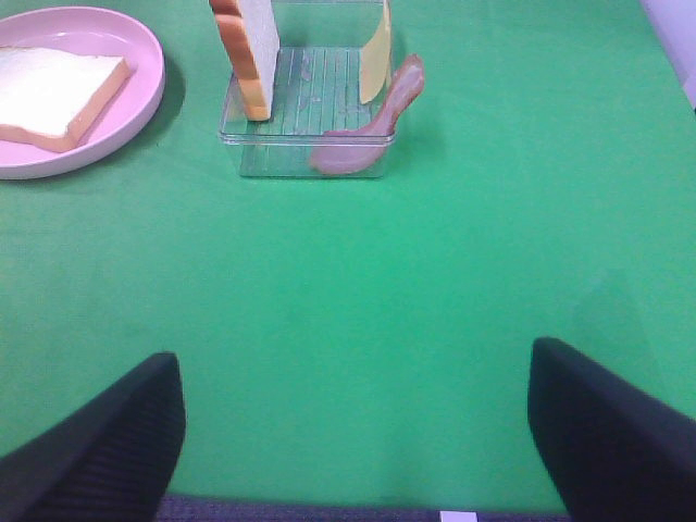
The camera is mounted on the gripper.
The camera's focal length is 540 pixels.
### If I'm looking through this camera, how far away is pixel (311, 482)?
11.9 in

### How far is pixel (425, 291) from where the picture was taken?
14.6 in

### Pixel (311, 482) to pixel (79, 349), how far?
6.7 in

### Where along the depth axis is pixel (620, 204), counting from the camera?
16.3 in

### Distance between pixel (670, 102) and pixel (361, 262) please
12.6 in

